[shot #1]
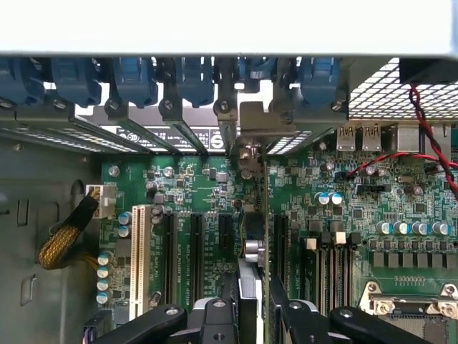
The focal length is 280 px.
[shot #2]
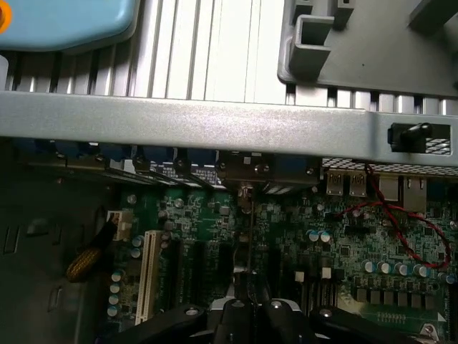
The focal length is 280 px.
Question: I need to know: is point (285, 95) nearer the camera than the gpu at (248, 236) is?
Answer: no

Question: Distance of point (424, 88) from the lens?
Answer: Approximately 26 cm.

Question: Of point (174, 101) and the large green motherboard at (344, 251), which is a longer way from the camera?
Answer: The large green motherboard at (344, 251), it's more distant.

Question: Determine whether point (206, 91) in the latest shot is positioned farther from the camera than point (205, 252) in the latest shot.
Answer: yes

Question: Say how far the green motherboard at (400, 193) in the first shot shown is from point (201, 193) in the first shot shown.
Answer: ~15 cm

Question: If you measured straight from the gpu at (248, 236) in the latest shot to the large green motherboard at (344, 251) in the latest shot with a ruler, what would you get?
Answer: Straight line: 8 cm.

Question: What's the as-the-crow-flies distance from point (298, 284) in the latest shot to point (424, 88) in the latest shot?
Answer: It comes to 21 cm.

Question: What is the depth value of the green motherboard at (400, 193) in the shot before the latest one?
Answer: The depth is 21 cm.

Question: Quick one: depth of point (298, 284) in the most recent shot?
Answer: Looks like 22 cm.

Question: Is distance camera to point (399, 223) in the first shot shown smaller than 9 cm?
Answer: no

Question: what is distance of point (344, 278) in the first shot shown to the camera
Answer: It's 20 cm away.

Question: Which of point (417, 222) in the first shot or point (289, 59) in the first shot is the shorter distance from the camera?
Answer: I'd say point (289, 59) in the first shot.

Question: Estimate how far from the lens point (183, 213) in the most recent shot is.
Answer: The depth is 24 cm.

